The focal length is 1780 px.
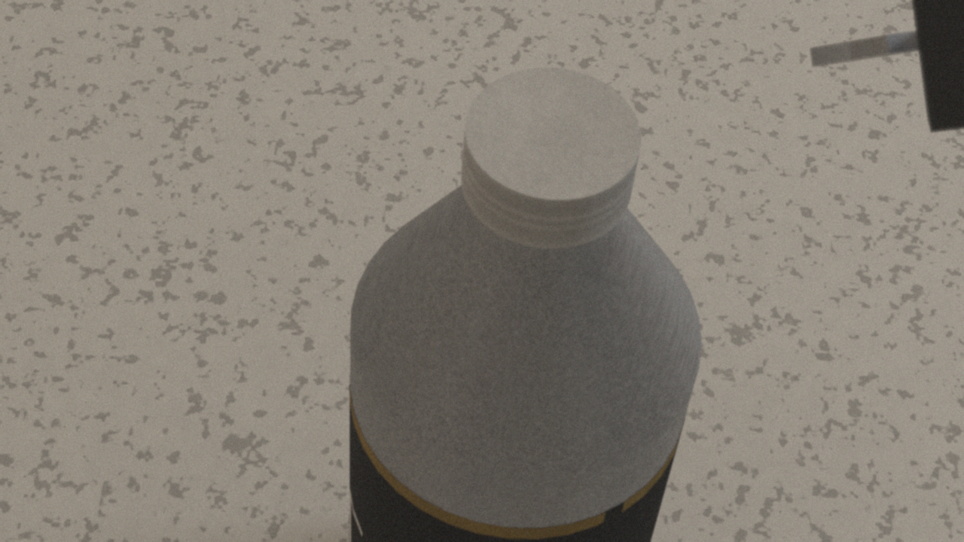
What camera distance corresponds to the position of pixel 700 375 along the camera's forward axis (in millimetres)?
500

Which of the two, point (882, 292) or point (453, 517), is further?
point (882, 292)

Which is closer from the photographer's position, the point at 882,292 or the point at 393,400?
the point at 393,400

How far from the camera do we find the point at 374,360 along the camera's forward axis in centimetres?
33.4

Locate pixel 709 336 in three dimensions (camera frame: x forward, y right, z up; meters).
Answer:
(0.509, 0.065, -0.019)

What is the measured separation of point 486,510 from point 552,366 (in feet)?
0.119

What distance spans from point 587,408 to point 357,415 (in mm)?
53

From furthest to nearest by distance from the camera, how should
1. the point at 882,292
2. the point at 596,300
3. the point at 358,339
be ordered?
the point at 882,292 > the point at 358,339 > the point at 596,300

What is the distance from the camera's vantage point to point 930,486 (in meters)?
0.483

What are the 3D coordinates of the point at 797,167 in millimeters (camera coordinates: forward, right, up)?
(549, 97, 32)

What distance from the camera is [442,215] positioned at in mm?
326

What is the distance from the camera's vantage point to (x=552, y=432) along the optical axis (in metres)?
0.322

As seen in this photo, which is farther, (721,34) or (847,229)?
(721,34)

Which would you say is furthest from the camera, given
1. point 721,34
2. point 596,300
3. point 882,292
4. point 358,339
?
point 721,34

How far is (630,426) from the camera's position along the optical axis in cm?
32.8

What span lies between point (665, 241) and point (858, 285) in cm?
5.8

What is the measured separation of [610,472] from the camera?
331mm

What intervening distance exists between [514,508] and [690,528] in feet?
0.479

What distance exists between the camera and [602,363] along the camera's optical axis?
1.051ft

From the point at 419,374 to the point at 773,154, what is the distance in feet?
0.834

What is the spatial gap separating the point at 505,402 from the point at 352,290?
196 mm

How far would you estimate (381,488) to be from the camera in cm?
35.5

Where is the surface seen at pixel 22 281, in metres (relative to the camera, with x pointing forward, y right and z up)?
(0.506, -0.131, -0.003)
